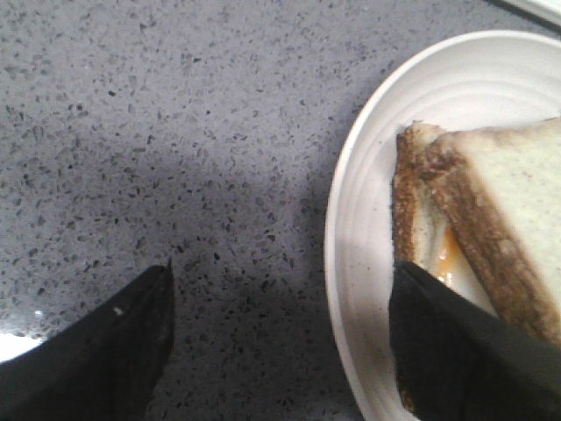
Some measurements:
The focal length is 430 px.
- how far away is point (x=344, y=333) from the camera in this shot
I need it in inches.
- 5.1 in.
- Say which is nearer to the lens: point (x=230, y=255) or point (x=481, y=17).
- Point (x=230, y=255).
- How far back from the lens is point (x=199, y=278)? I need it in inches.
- 5.8 in.
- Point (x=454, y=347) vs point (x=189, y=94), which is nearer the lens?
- Point (x=454, y=347).
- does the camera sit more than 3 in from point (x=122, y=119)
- Yes.
